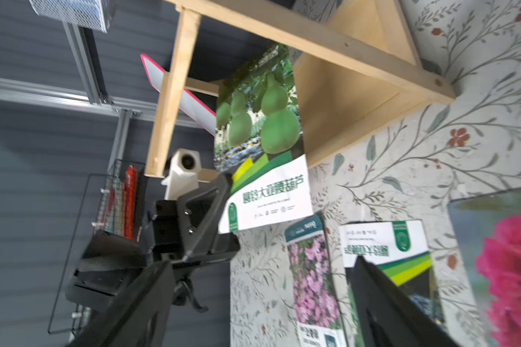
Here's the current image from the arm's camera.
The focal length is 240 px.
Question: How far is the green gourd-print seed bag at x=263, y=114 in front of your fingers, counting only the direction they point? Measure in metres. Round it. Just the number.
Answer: 0.17

